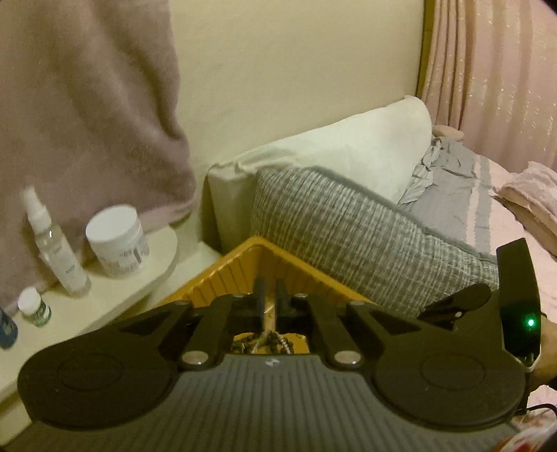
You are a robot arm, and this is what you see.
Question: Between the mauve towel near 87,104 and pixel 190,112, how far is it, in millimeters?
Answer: 171 mm or so.

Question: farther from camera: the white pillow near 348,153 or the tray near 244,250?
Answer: The white pillow is further away.

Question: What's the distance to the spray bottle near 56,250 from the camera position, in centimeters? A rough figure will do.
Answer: That's 17 cm.

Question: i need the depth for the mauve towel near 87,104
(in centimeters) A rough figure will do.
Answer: It's 18 cm away.

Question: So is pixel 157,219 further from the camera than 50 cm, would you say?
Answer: No

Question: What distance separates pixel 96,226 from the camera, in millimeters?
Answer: 218 mm from the camera.

